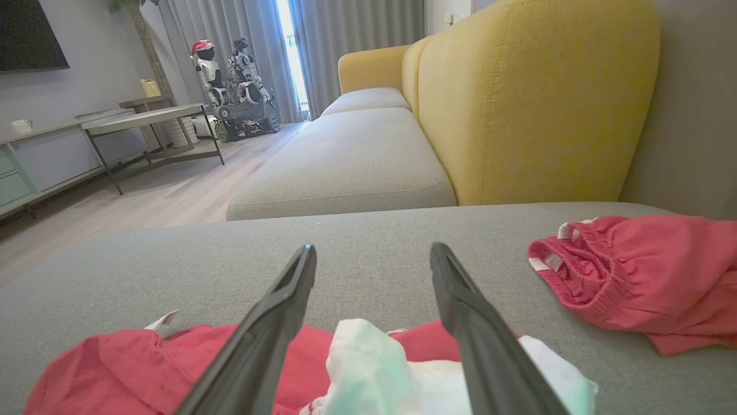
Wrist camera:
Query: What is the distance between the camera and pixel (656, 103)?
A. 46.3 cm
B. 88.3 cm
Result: A
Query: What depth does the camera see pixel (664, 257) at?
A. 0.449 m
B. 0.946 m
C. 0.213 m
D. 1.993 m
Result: C
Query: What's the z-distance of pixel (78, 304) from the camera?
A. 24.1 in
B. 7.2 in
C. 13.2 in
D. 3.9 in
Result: C
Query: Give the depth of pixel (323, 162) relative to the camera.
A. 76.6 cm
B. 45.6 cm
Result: A
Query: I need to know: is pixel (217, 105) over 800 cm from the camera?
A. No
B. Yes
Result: A
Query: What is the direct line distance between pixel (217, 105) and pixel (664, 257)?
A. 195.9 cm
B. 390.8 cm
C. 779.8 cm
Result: B
